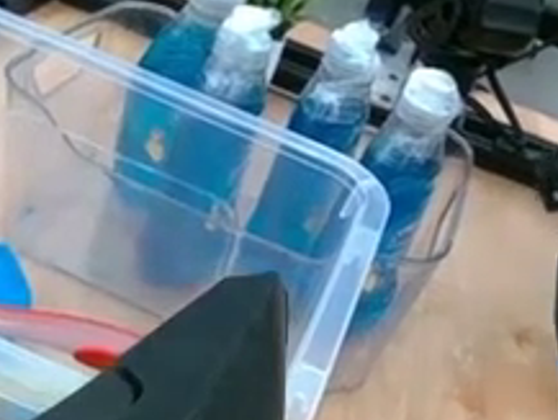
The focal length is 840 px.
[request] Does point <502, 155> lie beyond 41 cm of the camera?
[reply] Yes
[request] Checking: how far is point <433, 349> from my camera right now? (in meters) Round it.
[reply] 0.53 m
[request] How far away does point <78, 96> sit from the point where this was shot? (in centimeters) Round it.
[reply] 42 cm
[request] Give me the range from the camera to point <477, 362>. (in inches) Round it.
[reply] 21 in
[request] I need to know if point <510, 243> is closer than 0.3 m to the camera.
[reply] No
